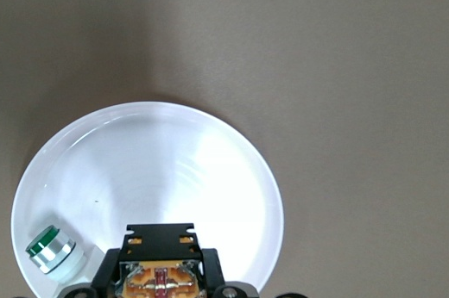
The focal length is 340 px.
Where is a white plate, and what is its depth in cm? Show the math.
Position in the image: (146, 162)
Endpoints: (13, 209), (277, 190)
Size in pixels = √((277 - 13)² + (209 - 190)²) = 265 px
True size ≈ 17.7 cm
Depth = focal length · true size / size in pixels = 340 · 17.7 / 265 = 22.7 cm
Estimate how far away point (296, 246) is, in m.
0.259
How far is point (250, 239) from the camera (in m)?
0.245
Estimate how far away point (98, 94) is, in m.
0.218
